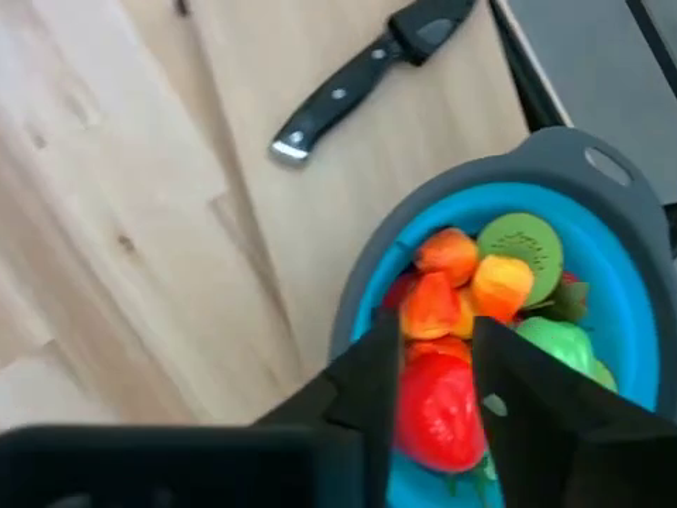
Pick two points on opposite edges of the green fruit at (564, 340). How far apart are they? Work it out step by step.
Actual size ≈ 3.8 cm
Opposite edges: (529, 318), (595, 360)
Size in the image = √((595 - 529)² + (360 - 318)²) = 78 px
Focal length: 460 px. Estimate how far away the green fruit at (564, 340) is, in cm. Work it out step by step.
Distance from the camera = focal length × actual size / size in the image = 460 × 3.8 / 78 = 22.4 cm
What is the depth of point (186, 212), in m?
0.29
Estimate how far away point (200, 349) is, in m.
0.28
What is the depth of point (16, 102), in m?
0.26
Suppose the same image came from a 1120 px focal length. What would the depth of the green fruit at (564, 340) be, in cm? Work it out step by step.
Distance from the camera = focal length × actual size / size in the image = 1120 × 3.8 / 78 = 54.6 cm
